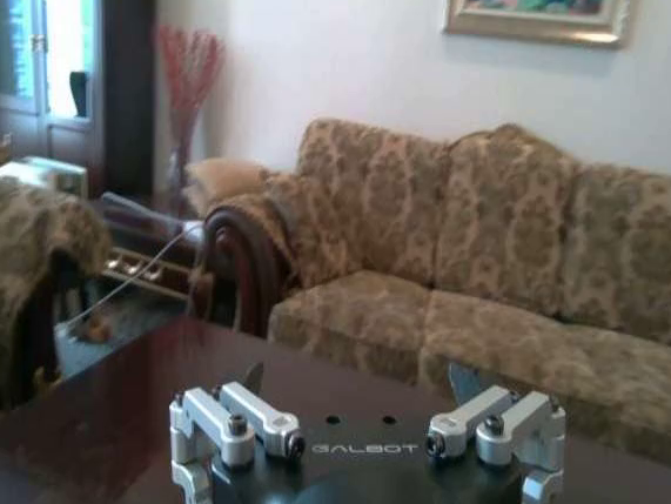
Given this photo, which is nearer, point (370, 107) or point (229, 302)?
point (229, 302)

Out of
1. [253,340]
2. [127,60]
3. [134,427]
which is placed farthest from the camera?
[127,60]

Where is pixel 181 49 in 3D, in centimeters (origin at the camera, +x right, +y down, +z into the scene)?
(-89.1, -87.8, 218.9)

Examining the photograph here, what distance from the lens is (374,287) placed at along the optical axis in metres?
1.585

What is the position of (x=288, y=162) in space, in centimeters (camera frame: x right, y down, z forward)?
(-27.6, -39.4, 223.4)

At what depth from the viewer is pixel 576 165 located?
1688 mm

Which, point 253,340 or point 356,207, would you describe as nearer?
point 253,340

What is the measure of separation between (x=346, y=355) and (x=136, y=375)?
68.2cm

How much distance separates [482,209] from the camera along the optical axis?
1.733 meters

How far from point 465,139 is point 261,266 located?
42.48 inches

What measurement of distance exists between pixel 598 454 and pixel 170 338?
935 mm

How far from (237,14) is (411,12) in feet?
3.375

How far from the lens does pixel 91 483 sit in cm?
52.7

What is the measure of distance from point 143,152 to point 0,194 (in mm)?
1475

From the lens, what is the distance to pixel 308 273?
1.477m

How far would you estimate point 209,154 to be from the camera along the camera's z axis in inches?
95.60

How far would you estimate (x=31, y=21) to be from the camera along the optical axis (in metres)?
2.180

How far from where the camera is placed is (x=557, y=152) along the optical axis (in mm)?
1749

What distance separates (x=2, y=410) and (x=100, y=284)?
75.0 cm

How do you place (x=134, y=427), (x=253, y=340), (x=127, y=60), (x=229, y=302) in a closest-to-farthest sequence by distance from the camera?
1. (x=134, y=427)
2. (x=253, y=340)
3. (x=229, y=302)
4. (x=127, y=60)

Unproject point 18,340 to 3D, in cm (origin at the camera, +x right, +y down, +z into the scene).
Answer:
(-82.4, 17.2, 98.2)

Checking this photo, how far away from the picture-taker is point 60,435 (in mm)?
593

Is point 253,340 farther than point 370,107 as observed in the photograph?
No
